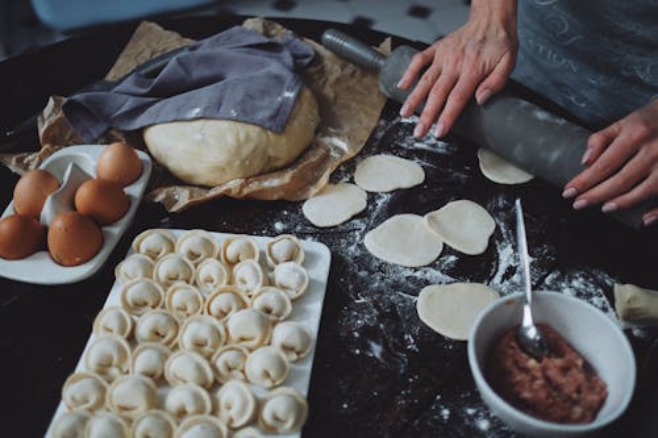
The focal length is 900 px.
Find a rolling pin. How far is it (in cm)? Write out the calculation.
Position in the image: (492, 121)
Opposite edges: (324, 34), (653, 205)
Size in the image = √((653 - 324)² + (205 - 34)²) = 371 px
Actual size ≈ 36.9 cm
Distance from the camera = focal length × actual size / size in the image = 900 × 36.9 / 371 = 89.5 cm
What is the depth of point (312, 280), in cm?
82.1
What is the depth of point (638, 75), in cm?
94.6
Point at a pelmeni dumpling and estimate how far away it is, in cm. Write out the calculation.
Position in the image: (132, 396)
Opposite edges: (107, 400), (157, 391)
Size in the image = √((157 - 107)² + (400 - 391)²) = 51 px
Actual size ≈ 4.1 cm
Distance from the camera = focal length × actual size / size in the image = 900 × 4.1 / 51 = 72.4 cm
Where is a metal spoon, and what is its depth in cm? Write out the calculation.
Position in the image: (527, 322)
Opposite edges: (517, 199), (534, 358)
Size in the image = √((534 - 517)² + (358 - 199)²) = 160 px
Actual size ≈ 12.9 cm
Distance from the camera = focal length × actual size / size in the image = 900 × 12.9 / 160 = 72.6 cm
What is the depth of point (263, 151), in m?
0.930
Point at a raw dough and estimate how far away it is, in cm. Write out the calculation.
Position in the image: (230, 145)
Opposite edges: (154, 157), (313, 132)
Size in the image = √((313 - 154)² + (157 - 132)²) = 161 px
Actual size ≈ 16.5 cm
Distance from the camera = focal length × actual size / size in the image = 900 × 16.5 / 161 = 92.2 cm
